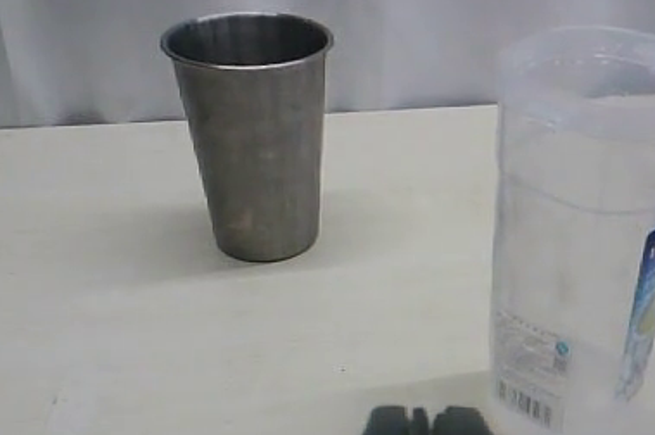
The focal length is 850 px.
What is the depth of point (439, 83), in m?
0.70
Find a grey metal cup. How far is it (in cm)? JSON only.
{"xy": [248, 69], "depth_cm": 42.6}
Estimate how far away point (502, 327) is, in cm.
36.0
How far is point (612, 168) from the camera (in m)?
0.28
